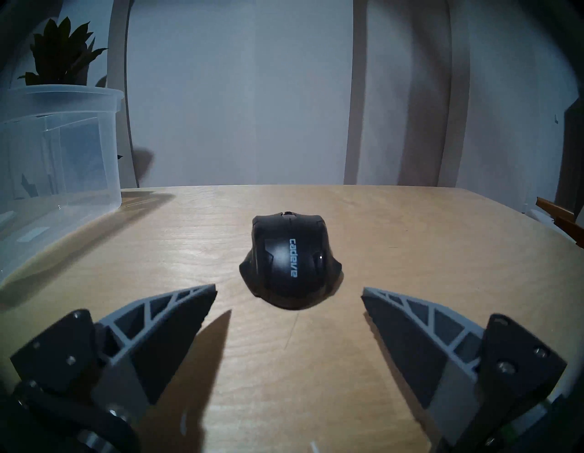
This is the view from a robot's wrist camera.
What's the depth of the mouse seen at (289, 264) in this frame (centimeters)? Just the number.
14.0
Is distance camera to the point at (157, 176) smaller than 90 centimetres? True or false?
false
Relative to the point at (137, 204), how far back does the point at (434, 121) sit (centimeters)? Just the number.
107.5
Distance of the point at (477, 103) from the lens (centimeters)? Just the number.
117.7
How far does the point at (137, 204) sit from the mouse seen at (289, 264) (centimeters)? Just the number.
30.4
